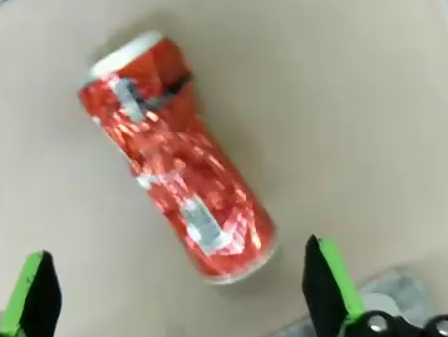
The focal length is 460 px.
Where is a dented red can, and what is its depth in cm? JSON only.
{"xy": [136, 92], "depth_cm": 20.4}
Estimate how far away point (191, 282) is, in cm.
28.8
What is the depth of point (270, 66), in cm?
24.7
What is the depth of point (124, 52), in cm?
20.5
